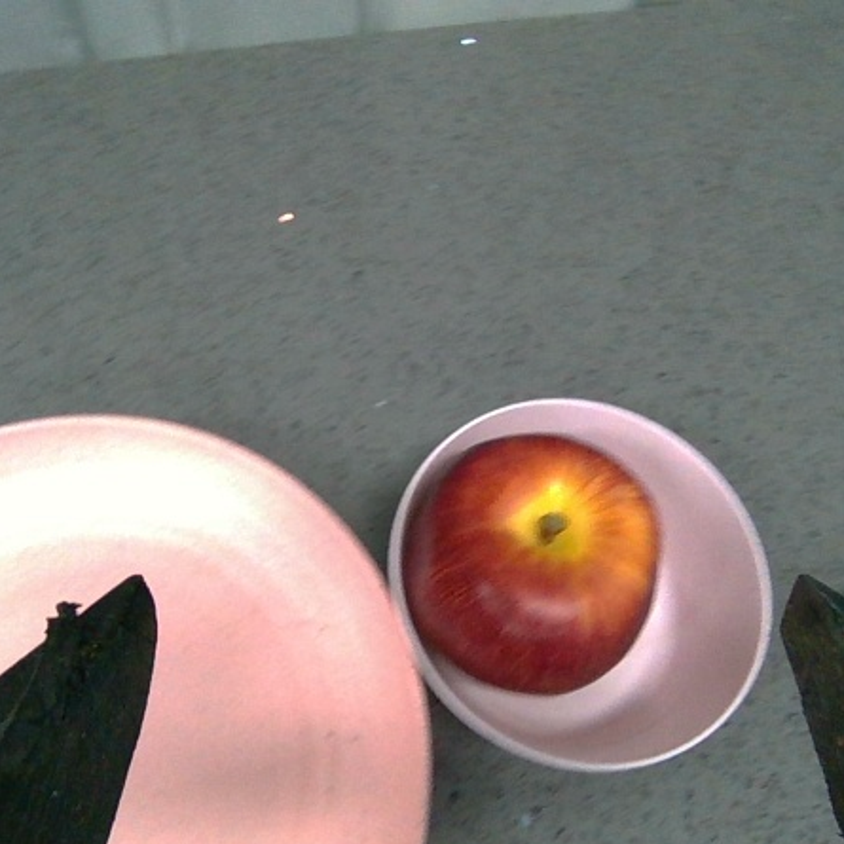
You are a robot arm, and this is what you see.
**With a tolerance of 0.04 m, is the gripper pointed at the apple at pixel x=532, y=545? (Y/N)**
N

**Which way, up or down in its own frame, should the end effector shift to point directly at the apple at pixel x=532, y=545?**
down

